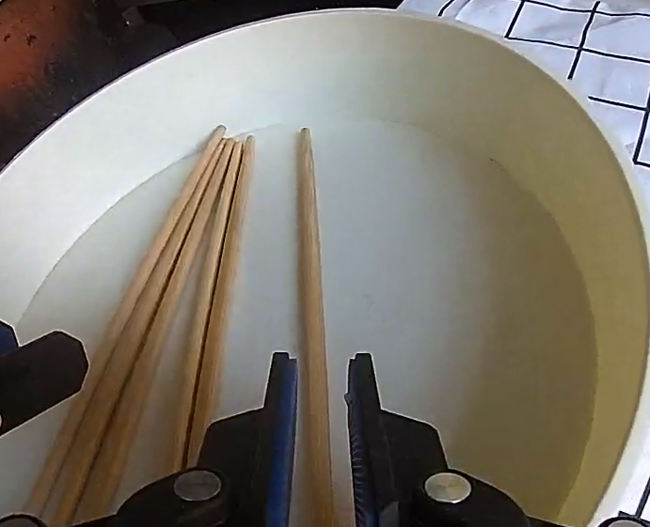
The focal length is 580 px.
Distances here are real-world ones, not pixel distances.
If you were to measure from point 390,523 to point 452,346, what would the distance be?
0.121 meters

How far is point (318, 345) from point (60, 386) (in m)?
0.094

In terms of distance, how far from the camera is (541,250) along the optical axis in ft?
0.663

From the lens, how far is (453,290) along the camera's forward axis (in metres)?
0.205

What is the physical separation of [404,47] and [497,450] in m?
0.163

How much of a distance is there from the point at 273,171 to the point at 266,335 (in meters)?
0.090

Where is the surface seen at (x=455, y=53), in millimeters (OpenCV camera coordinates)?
(52, -83, 214)

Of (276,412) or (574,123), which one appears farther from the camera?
(574,123)

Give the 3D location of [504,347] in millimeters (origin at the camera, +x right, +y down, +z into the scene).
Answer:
(60, 28, 186)

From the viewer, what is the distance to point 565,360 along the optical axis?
0.575 feet

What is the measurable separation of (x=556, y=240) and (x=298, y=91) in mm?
145

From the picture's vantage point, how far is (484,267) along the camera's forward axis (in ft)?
0.676

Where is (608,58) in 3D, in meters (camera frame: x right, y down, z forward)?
(0.159, -0.114, 0.283)

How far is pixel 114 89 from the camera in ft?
0.886

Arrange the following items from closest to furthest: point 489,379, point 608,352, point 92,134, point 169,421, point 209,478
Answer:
1. point 209,478
2. point 608,352
3. point 489,379
4. point 169,421
5. point 92,134

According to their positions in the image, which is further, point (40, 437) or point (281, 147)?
point (281, 147)

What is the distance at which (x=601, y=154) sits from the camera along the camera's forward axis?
15.4 centimetres

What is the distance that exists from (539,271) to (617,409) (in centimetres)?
7.8

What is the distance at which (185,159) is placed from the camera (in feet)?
0.993

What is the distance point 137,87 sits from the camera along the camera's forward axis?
273 millimetres

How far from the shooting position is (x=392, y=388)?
7.50 inches

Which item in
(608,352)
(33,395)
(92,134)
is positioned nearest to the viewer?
(33,395)
